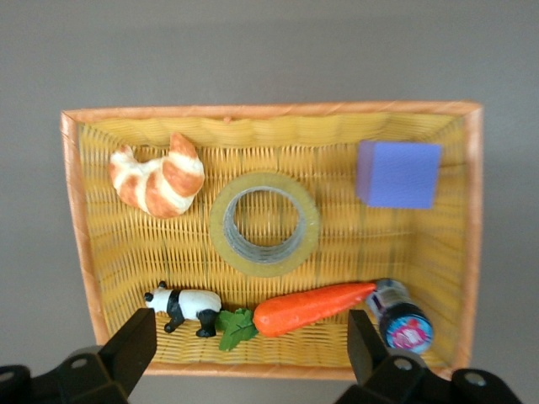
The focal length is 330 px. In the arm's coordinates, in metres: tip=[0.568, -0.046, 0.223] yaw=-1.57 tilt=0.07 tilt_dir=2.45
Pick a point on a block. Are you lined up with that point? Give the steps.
Block: pixel (397, 172)
Where the gripper would land: (272, 231)
Offset right in the image ≈ 0.120 m
Offset up in the image ≈ 0.071 m
Image right, in the arm's axes = (cos(yaw), sin(yaw)) = (cos(-1.57), sin(-1.57)) = (0.001, -1.000)
Image up, in the arm's axes = (-sin(yaw), cos(yaw)) = (1.000, 0.001)
Move = offset right × image right + offset up × image up = 0.120 × (0.001, -1.000) + 0.071 × (1.000, 0.001) = (0.071, -0.120) m
Goal = tip + move = (0.568, -0.046) + (0.071, -0.120) = (0.639, -0.166) m
Distance to move = √(0.071² + (-0.120)²) = 0.139 m
Lined up (within 0.02 m)? 0.139 ≥ 0.02, so no
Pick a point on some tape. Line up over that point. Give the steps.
Tape: pixel (255, 260)
Where the gripper would land: (272, 231)
Offset right in the image ≈ -0.016 m
Offset up in the image ≈ -0.022 m
Image right, in the arm's axes = (cos(yaw), sin(yaw)) = (cos(-1.57), sin(-1.57)) = (0.001, -1.000)
Image up, in the arm's axes = (-sin(yaw), cos(yaw)) = (1.000, 0.001)
Move = offset right × image right + offset up × image up = -0.016 × (0.001, -1.000) + (-0.022) × (1.000, 0.001) = (-0.022, 0.016) m
Goal = tip + move = (0.568, -0.046) + (-0.022, 0.016) = (0.546, -0.030) m
Distance to move = √((-0.022)² + 0.016²) = 0.027 m
Lined up already (within 0.02 m)? 0.027 ≥ 0.02, so no
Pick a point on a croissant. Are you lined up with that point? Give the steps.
Croissant: pixel (162, 185)
Where the gripper would land: (272, 231)
Offset right in the image ≈ -0.108 m
Offset up in the image ≈ 0.059 m
Image right, in the arm's axes = (cos(yaw), sin(yaw)) = (cos(-1.57), sin(-1.57)) = (0.001, -1.000)
Image up, in the arm's axes = (-sin(yaw), cos(yaw)) = (1.000, 0.001)
Move = offset right × image right + offset up × image up = -0.108 × (0.001, -1.000) + 0.059 × (1.000, 0.001) = (0.059, 0.108) m
Goal = tip + move = (0.568, -0.046) + (0.059, 0.108) = (0.627, 0.062) m
Distance to move = √(0.059² + 0.108²) = 0.123 m
Lined up (within 0.02 m)? 0.123 ≥ 0.02, so no
